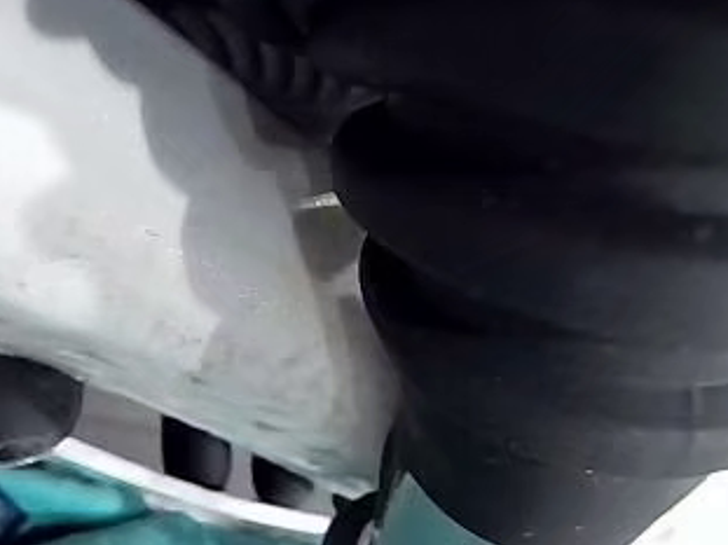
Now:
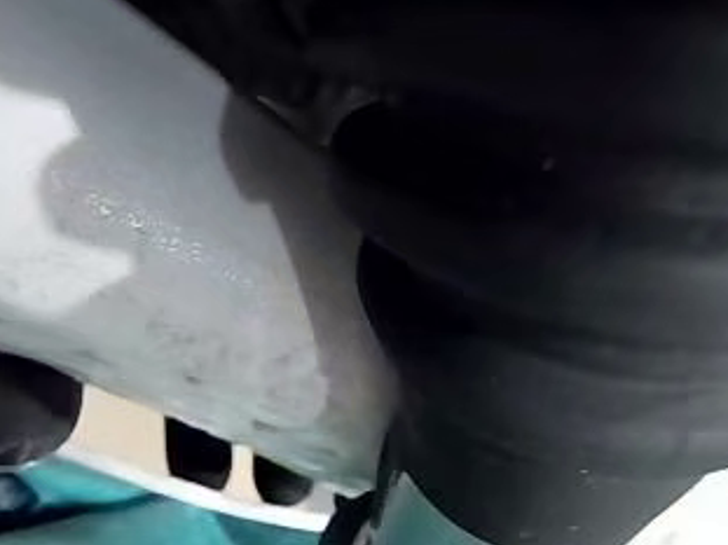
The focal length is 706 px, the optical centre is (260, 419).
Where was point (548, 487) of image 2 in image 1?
on the gripper
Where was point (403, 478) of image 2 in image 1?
on the gripper
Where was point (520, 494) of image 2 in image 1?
on the gripper
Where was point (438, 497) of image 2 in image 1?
on the gripper
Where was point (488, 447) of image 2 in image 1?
on the gripper
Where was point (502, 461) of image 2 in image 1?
on the gripper
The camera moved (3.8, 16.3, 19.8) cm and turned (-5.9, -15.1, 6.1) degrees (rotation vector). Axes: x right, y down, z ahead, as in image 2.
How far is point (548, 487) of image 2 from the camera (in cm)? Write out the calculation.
In image 1: it moves with the camera, so can't triangulate
Depth ≈ 6.8 cm
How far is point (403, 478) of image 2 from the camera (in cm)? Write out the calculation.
In image 1: it moves with the camera, so can't triangulate
Depth ≈ 7.8 cm
